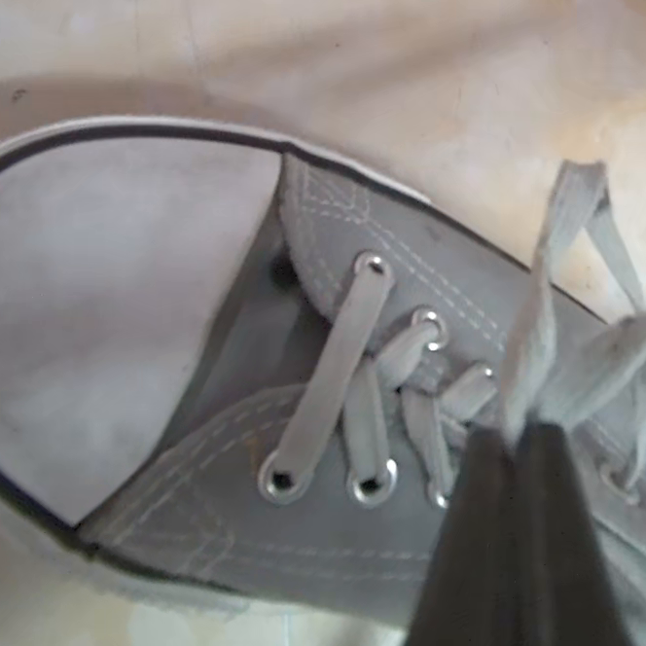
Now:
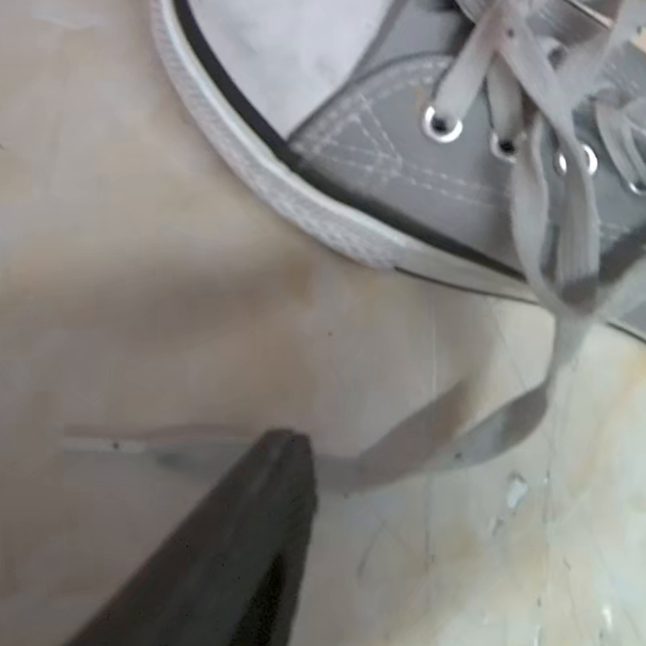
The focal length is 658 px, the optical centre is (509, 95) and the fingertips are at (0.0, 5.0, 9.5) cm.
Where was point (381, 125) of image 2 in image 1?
[204, 498]
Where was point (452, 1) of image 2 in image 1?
[297, 286]
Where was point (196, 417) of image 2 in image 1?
out of view
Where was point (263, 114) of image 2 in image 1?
[40, 501]
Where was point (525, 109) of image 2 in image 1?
[390, 433]
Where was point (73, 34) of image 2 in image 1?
out of view
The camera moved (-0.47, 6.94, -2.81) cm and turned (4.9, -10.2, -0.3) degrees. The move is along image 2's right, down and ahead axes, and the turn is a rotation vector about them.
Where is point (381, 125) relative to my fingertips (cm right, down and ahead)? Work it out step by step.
Match in image 1: (204, 498)
Lens distortion: small
Without the rotation = (204, 498) rotated by (-4.9, 10.2, 0.3) degrees = (322, 549)
Shift in y = 549 − 125 = 424 px
Pixels from centre = 549 − 95 = 454 px
Depth = (focal length × move down − pixels from centre × move ahead) / shift = (658 × 6.94 − 454 × (-2.81)) / 424 = (4566.52 − (-1275.74)) / 424 = 5842.26 / 424 = 13.8 cm
Right of the camera = (x − centre x) × depth / focal length = (381 − 509) × 13.8 / 658 = -2.7 cm
Down from the camera = (y − centre y) × depth / focal length = (125 − 95) × 13.8 / 658 = 0.6 cm
Offset = (right, down, depth) − fingertips = (-2.7, 0.6, 13.8) − (0.0, 5.0, 9.5) = (-2.7, -4.4, 4.3) cm
Between the fingers? no
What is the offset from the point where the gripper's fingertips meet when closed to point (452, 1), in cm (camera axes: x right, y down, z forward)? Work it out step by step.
Match in image 1: (297, 286)
Lens distortion: small
Without the rotation = (297, 286) rotated by (-4.9, 10.2, 0.3) degrees = (415, 339)
Shift in y = 339 − 1 = 338 px
Pixels from centre = 339 − 95 = 244 px
Depth = (focal length × move down − pixels from centre × move ahead) / shift = (658 × 6.94 − 244 × (-2.81)) / 338 = (4566.52 − (-685.64)) / 338 = 5252.16 / 338 = 15.5 cm
Right of the camera = (x − centre x) × depth / focal length = (452 − 509) × 15.5 / 658 = -1.3 cm
Down from the camera = (y − centre y) × depth / focal length = (1 − 95) × 15.5 / 658 = -2.2 cm
Offset = (right, down, depth) − fingertips = (-1.3, -2.2, 15.5) − (0.0, 5.0, 9.5) = (-1.3, -7.2, 6.0) cm
Between the fingers? no
